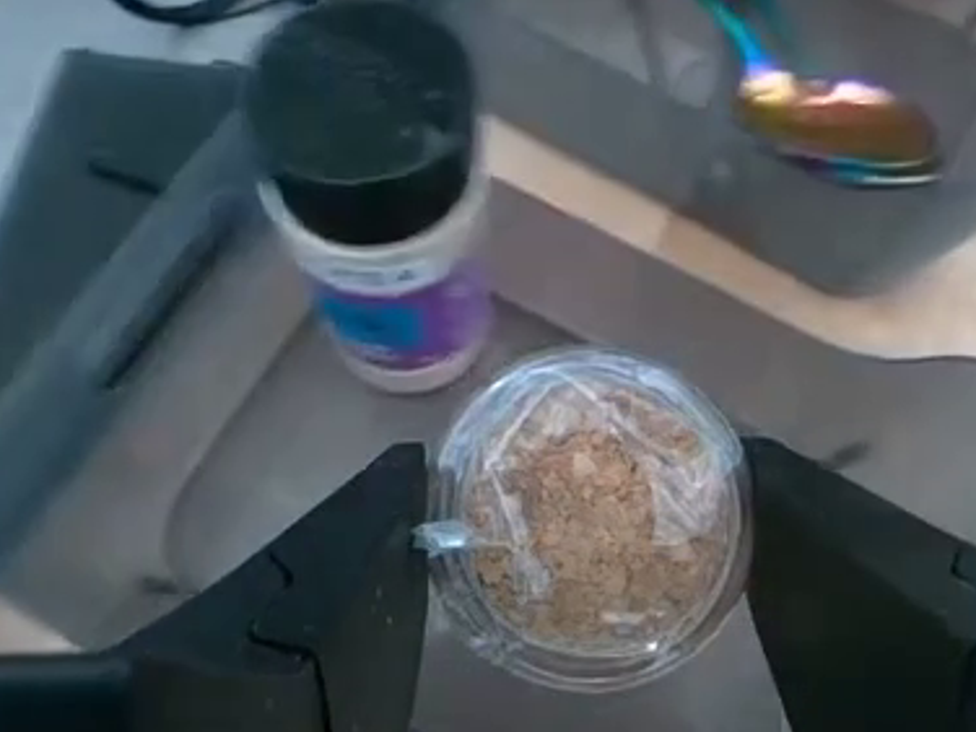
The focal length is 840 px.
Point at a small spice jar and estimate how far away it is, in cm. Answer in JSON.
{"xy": [585, 533], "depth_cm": 9.5}
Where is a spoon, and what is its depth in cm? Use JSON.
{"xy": [839, 118], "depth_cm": 21.4}
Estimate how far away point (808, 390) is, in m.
0.25
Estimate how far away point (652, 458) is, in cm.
9.7
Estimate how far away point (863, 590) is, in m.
0.07
